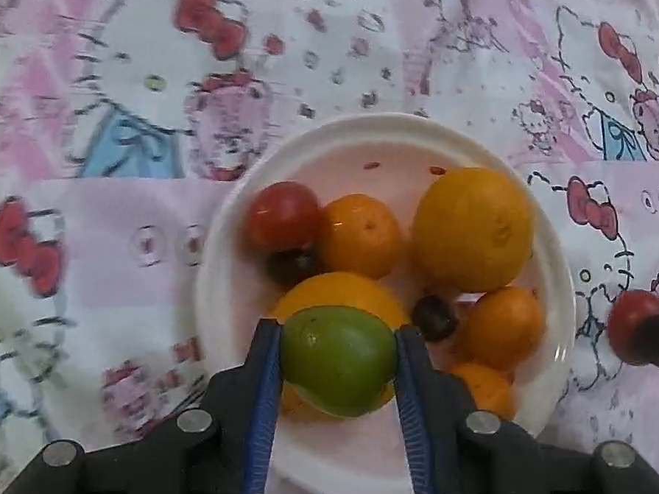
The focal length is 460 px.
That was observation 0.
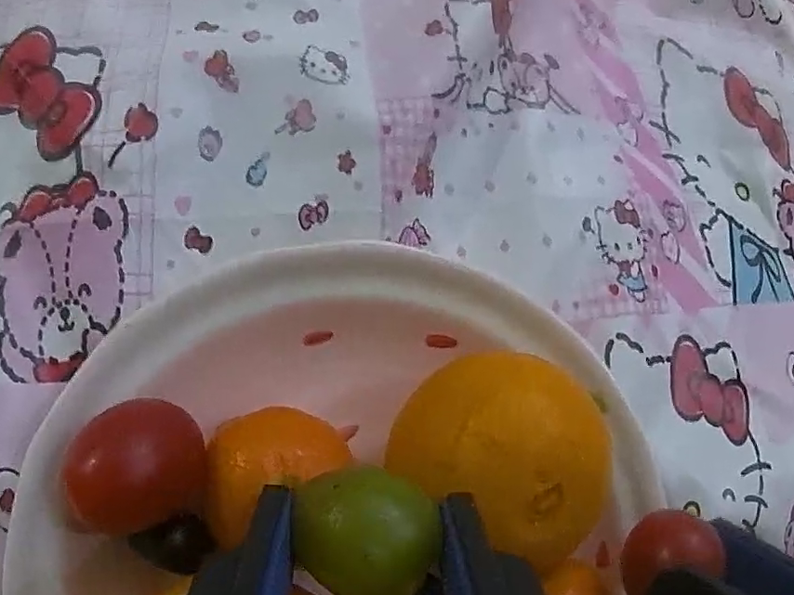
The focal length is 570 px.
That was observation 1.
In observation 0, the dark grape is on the right.
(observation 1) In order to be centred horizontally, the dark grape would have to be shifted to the right.
